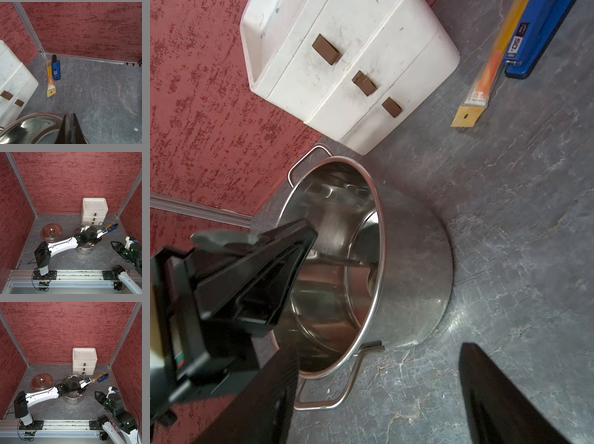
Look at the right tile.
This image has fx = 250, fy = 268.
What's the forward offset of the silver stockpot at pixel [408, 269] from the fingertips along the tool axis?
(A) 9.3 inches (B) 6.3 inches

(B) 6.3 inches

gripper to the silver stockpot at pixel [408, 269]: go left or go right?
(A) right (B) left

(A) right

